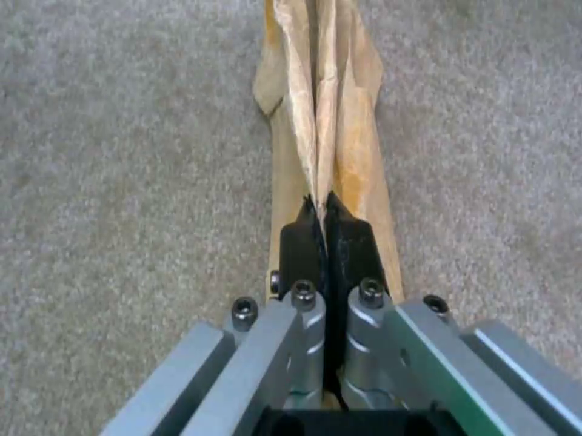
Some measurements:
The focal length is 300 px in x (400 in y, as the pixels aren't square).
Estimate depth: the spot at [177, 41]. 0.185 metres
Camera-to-spot at [37, 204] range? 0.150 metres
Checking: how far is the spot at [243, 198] from the spot at [37, 204]? 0.105 metres
Which one is farther, camera-wise: the spot at [313, 172] or the spot at [345, 74]? The spot at [345, 74]
Determine whether the spot at [284, 173] is located at a distance greater than 0.067 metres from the camera. Write 1 for yes and 0 for no. 1
Distance of the spot at [34, 158] from the lens? 0.157 metres
Report the point-to-point distance between the spot at [345, 74] and the spot at [34, 158]. 0.168 metres
How far away does the spot at [243, 198] sit from the point where this was shot? 0.158 metres
